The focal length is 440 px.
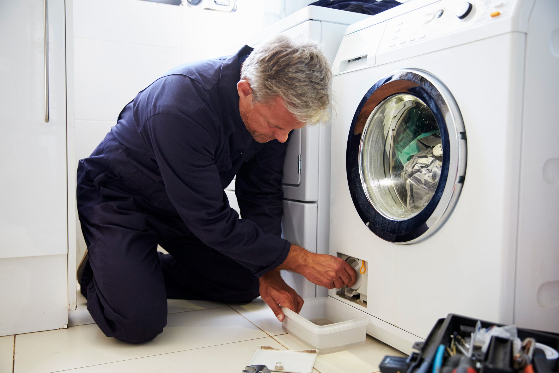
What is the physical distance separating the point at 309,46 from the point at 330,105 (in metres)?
0.16

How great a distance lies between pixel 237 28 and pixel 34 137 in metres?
1.26

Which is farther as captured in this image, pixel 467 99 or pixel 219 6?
pixel 219 6

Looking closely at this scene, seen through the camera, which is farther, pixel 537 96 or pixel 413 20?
pixel 413 20

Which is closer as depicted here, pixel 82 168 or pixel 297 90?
pixel 297 90

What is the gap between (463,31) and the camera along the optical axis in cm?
97

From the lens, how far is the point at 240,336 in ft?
4.44

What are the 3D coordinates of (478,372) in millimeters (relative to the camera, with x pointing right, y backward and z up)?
(303, -672, -284)

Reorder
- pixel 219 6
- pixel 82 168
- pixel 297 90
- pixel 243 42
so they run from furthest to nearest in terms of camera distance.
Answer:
pixel 219 6, pixel 243 42, pixel 82 168, pixel 297 90

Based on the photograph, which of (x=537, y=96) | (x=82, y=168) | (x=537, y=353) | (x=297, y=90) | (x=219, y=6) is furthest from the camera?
(x=219, y=6)

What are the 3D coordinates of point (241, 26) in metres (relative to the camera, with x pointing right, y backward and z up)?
(-0.20, -2.27, 0.83)

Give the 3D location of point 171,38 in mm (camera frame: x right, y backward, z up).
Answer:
(-522, -2131, 718)

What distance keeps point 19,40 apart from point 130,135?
42 centimetres

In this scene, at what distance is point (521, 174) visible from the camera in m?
0.91

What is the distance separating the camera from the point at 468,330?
2.67 feet

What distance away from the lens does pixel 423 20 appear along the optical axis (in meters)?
1.10

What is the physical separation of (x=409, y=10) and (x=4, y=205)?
1293 mm

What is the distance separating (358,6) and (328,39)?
23 centimetres

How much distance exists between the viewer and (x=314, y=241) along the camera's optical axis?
56.9 inches

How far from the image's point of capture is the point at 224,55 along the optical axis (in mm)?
2057

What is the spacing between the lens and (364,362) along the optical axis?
118 centimetres

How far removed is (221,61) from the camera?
1335 mm

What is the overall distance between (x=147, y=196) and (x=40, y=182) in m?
0.32
